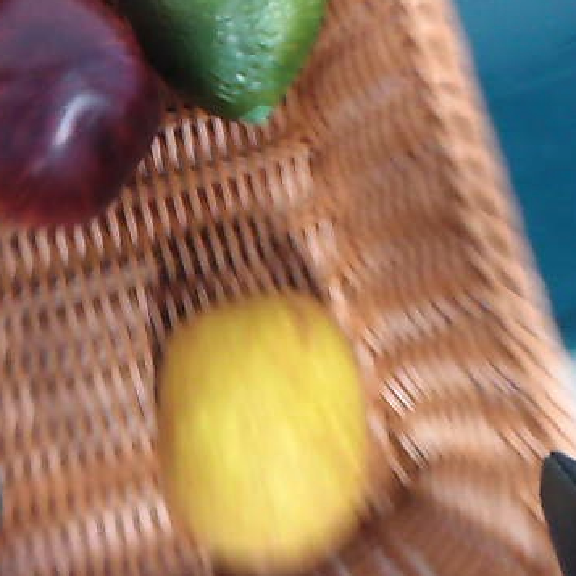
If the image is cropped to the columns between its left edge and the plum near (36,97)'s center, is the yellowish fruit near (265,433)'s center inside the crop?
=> No
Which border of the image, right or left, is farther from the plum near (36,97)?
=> Right
